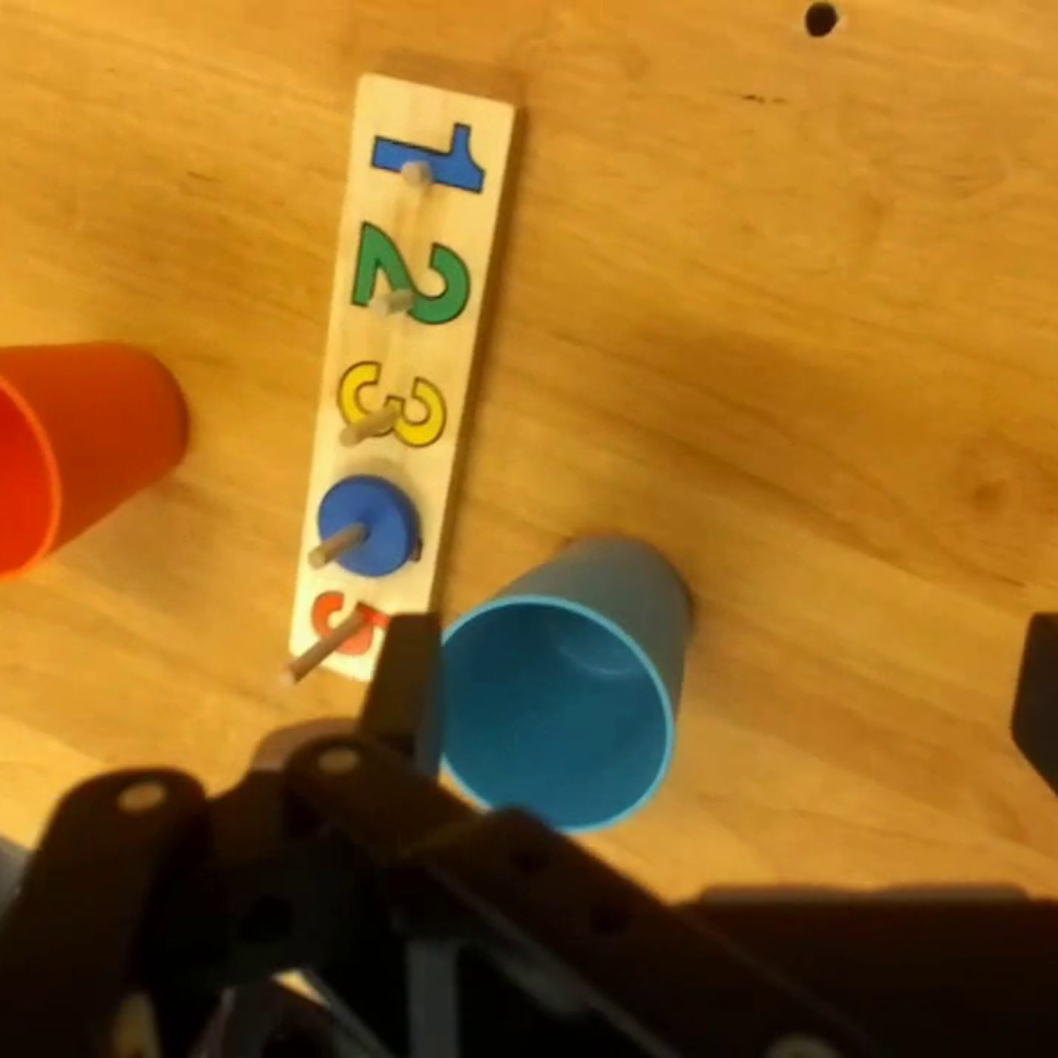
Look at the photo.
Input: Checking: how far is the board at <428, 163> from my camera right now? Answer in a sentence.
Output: The board at <428, 163> is at a depth of 34.8 centimetres.
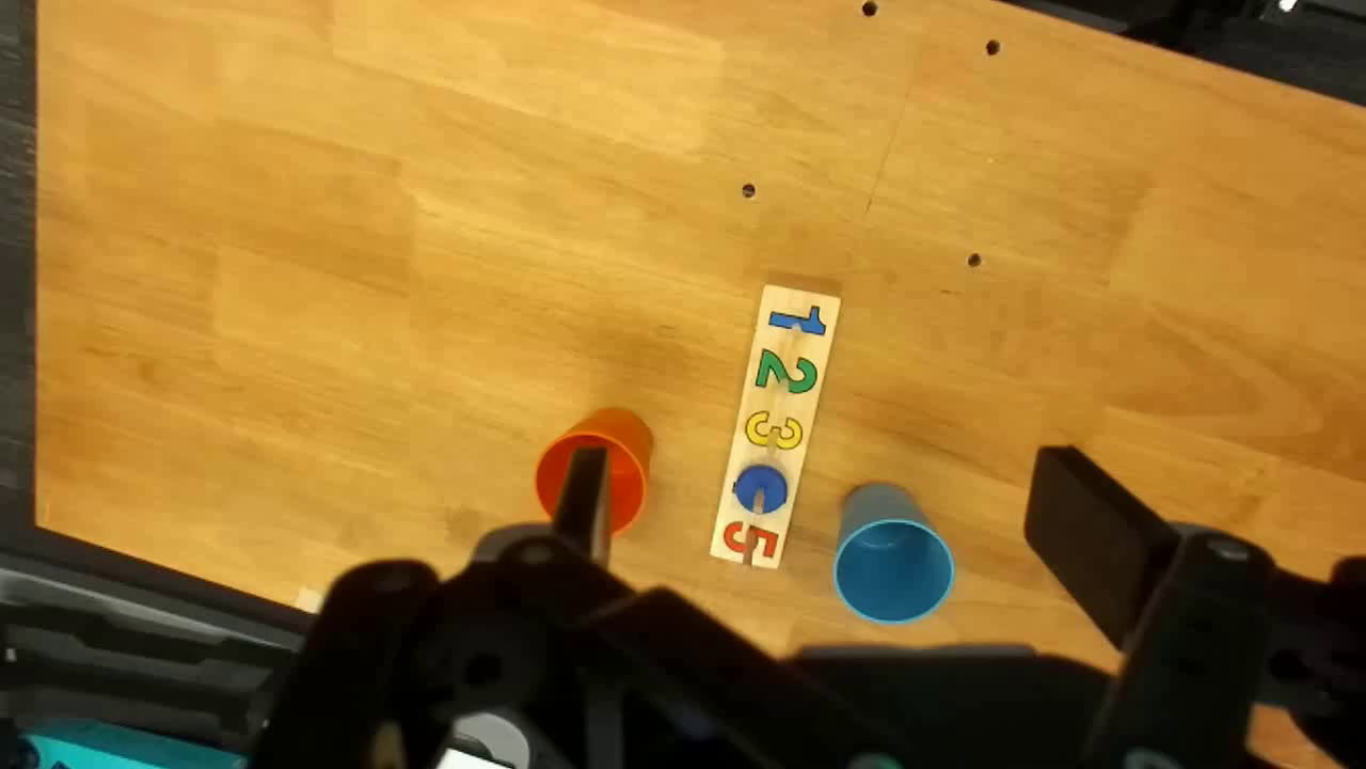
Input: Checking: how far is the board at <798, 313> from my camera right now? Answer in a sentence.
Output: The board at <798, 313> is at a depth of 55.0 centimetres.
